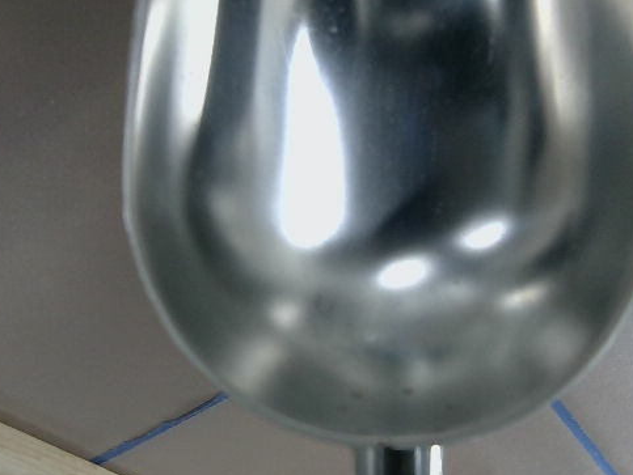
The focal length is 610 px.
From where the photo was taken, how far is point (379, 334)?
0.431 ft

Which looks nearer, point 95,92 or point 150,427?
point 95,92

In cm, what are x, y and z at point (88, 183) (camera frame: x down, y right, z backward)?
(-2.9, -12.5, -33.8)

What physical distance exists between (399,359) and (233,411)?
370 millimetres

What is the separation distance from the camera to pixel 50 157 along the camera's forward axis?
327 mm

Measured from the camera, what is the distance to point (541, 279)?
0.14 metres

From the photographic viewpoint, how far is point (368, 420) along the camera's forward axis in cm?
11.9

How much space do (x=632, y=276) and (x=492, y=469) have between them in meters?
0.42

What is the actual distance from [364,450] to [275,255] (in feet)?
0.16

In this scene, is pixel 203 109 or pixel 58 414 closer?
pixel 203 109

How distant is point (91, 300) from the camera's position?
39.2 centimetres

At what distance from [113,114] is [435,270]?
226 millimetres

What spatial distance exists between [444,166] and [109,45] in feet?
0.67

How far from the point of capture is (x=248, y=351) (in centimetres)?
13.0

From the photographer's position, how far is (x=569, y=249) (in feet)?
0.49

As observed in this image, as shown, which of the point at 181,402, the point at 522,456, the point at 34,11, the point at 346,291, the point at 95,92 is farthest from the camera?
the point at 522,456

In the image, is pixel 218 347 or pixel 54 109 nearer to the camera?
pixel 218 347

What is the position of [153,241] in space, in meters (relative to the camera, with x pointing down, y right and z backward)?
(0.001, -0.039, -0.147)

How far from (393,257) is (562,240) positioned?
4.3 centimetres

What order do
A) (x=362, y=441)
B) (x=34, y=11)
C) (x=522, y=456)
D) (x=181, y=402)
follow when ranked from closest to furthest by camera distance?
1. (x=362, y=441)
2. (x=34, y=11)
3. (x=181, y=402)
4. (x=522, y=456)

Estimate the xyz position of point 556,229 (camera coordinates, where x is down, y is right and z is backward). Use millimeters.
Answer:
(-2, 59, -148)

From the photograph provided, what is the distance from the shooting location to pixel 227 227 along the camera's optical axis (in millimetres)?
140

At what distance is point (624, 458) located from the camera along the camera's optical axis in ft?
1.81
